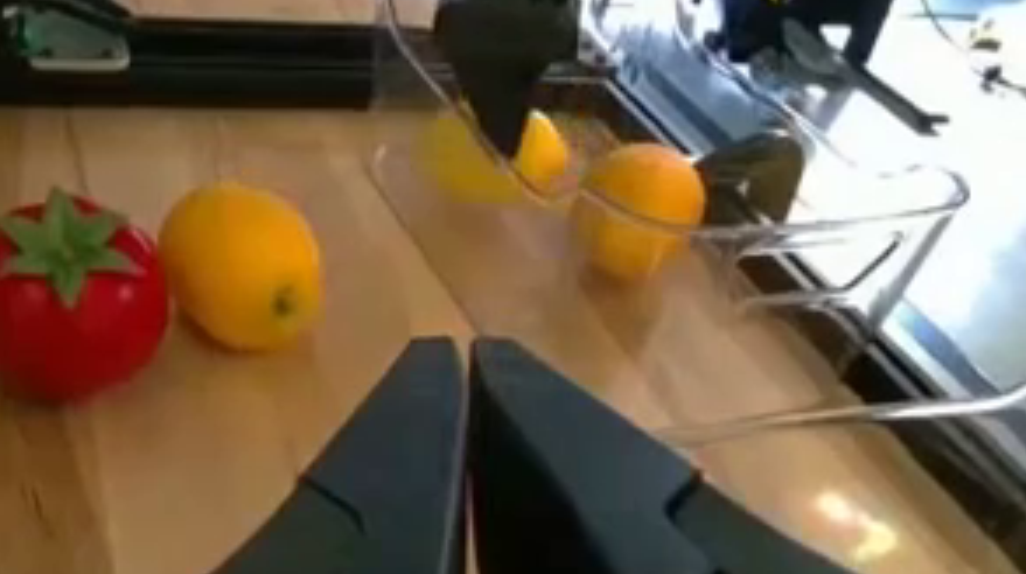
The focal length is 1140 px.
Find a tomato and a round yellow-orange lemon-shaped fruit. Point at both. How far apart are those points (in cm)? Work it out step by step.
Tomato: at (61, 278), depth ≈ 37.7 cm
Round yellow-orange lemon-shaped fruit: at (239, 257), depth ≈ 42.5 cm
Gap across the image ≈ 5.4 cm
Depth gap = 42.5 − 37.7 = 4.8 cm
Total distance = √(gap across the image² + depth gap²) = √(5.4² + 4.8²) = 7.2 cm
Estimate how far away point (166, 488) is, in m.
0.382
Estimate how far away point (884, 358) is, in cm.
49.1
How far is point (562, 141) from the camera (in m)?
0.645
